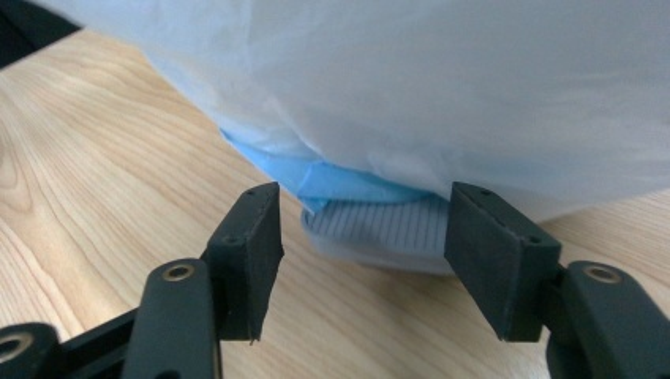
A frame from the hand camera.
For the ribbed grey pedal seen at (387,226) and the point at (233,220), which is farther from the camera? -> I'd go with the ribbed grey pedal seen at (387,226).
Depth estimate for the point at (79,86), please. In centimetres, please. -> 32.2 cm or so.
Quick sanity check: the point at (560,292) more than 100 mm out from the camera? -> no
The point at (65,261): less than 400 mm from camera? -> yes
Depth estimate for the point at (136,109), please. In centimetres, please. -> Somewhere near 27.1 cm.
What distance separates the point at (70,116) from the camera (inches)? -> 11.3 in or so.
